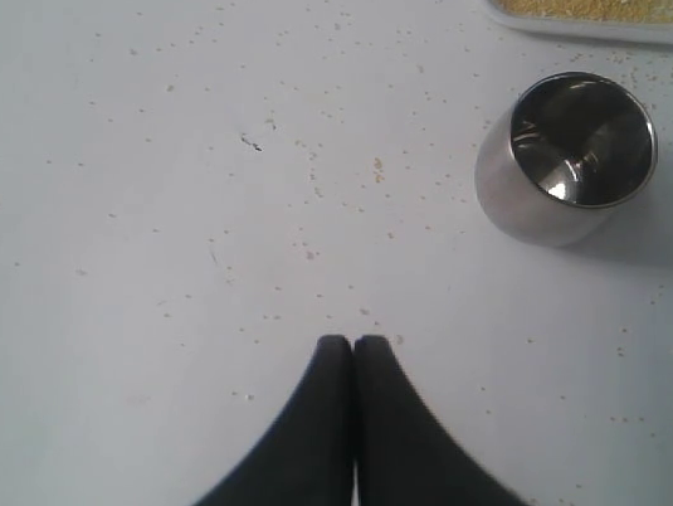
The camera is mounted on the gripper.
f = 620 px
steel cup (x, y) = (545, 212)
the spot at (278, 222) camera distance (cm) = 33.6
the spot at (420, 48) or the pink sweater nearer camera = No pink sweater visible
